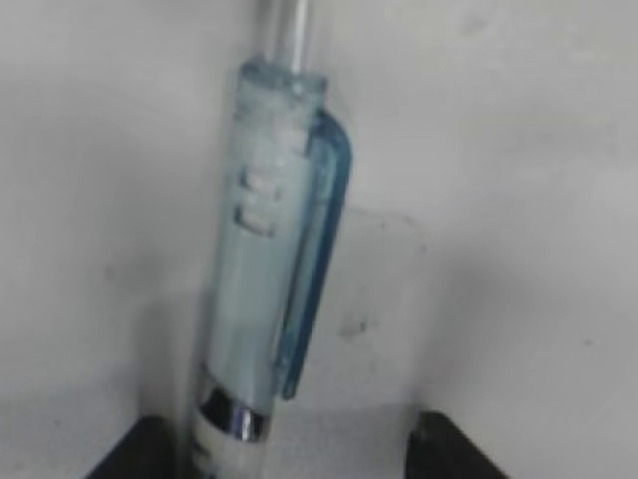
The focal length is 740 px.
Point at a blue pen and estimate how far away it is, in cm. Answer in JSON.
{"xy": [290, 161], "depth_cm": 9.4}
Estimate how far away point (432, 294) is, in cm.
11.1
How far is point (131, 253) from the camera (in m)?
0.105
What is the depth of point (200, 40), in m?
0.093
